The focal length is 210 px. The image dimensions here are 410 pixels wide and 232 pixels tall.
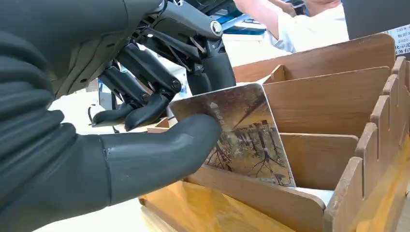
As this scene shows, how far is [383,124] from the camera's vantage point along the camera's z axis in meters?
0.103

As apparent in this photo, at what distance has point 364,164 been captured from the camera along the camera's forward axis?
86 millimetres

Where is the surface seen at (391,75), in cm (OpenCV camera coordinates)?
(10.4, -2.5, 11.9)

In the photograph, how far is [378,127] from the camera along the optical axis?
0.097 meters

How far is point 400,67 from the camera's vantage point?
123 millimetres

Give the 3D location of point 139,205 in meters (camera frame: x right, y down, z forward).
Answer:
(-0.078, 0.096, 0.231)

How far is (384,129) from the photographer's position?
0.348 feet

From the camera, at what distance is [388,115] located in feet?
0.360

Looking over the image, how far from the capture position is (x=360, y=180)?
0.084 m

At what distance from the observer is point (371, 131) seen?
0.091 metres

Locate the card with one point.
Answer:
[236,136]
